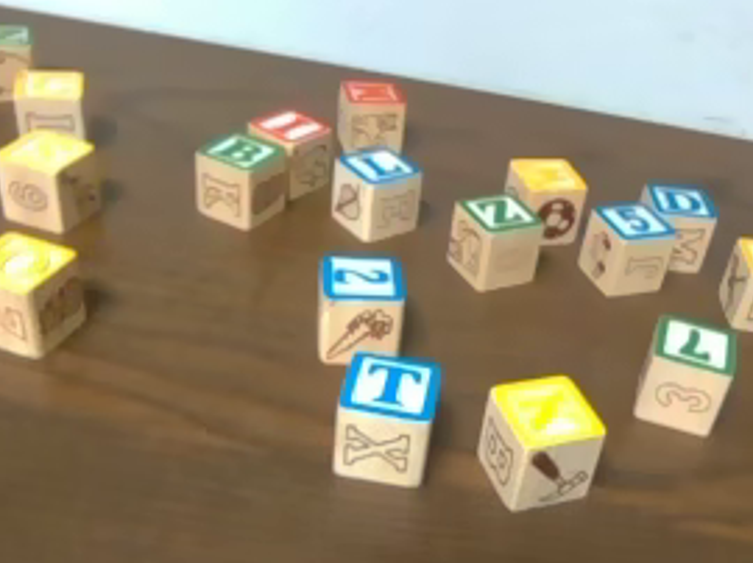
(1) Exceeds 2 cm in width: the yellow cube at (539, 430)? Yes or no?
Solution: Yes
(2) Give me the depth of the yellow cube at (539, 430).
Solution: 0.284 m
